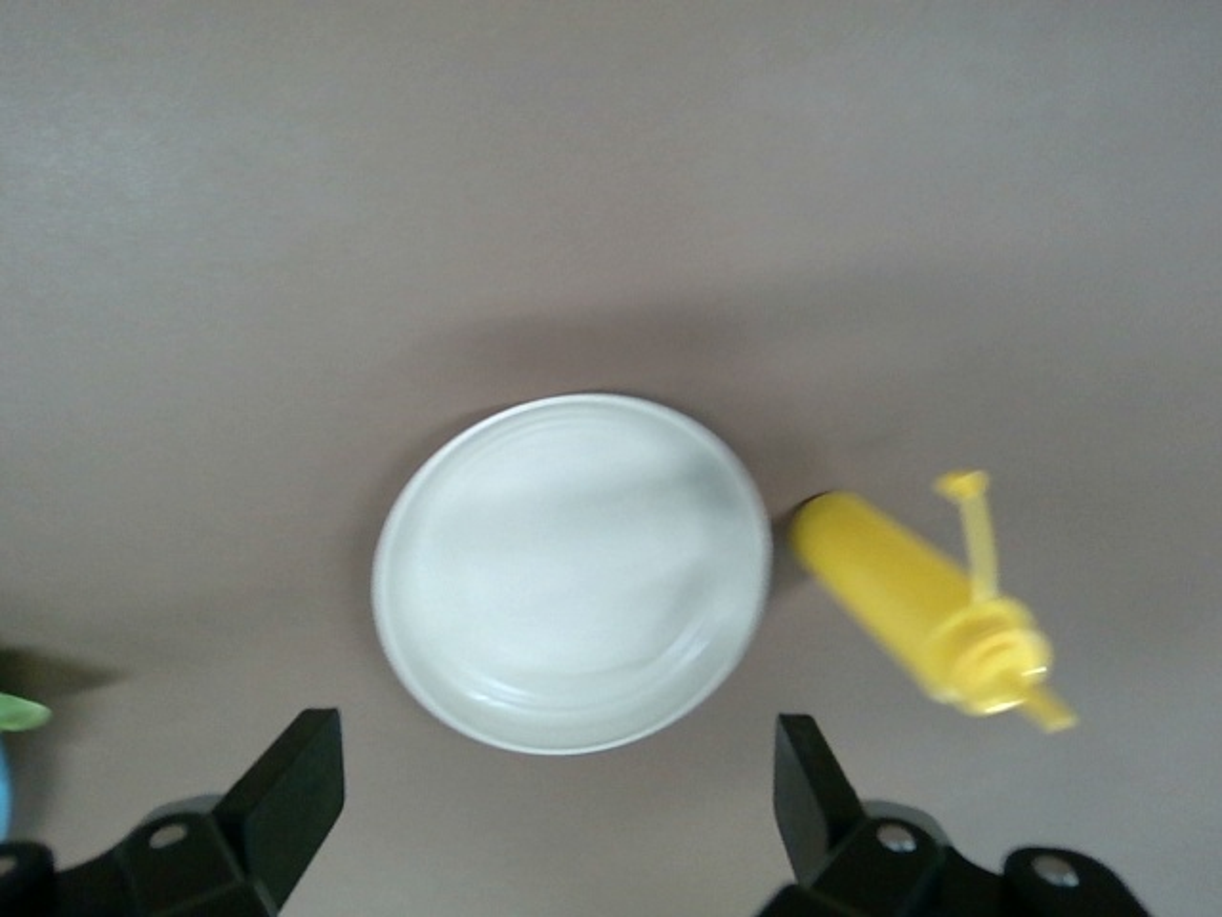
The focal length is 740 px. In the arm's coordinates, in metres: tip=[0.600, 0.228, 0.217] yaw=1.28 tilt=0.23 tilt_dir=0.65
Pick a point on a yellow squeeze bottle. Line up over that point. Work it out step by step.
Yellow squeeze bottle: pixel (969, 644)
Where the gripper would land: (507, 477)
Offset right in the image: about 0.165 m
Offset up in the image: about -0.040 m
Image right, in the arm's axes = (cos(yaw), sin(yaw)) = (cos(1.28), sin(1.28)) = (0.287, 0.958)
Image up, in the arm's axes = (-sin(yaw), cos(yaw)) = (-0.958, 0.287)
Move = offset right * image right + offset up * image up = 0.165 * (0.287, 0.958) + (-0.040) * (-0.958, 0.287) = (0.086, 0.147) m
Target = tip + move = (0.600, 0.228) + (0.086, 0.147) = (0.686, 0.375) m
Length of the move = sqrt(0.086^2 + 0.147^2) = 0.170 m
Lined up to begin with (within 0.02 m)? 0.170 >= 0.02, so no
